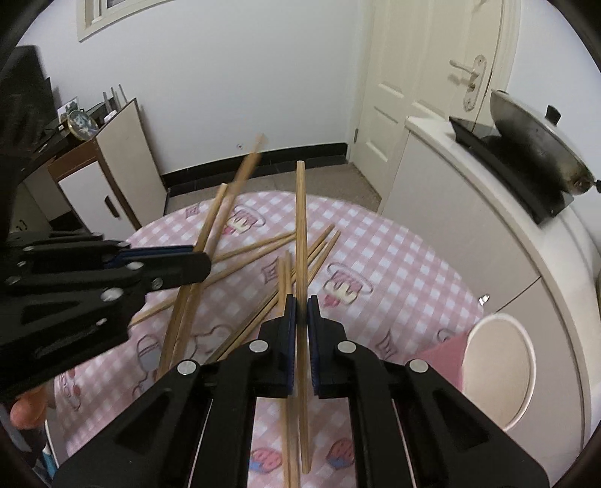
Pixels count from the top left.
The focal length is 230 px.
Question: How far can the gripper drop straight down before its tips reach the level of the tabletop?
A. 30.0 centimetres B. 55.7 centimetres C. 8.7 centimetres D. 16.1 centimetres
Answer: C

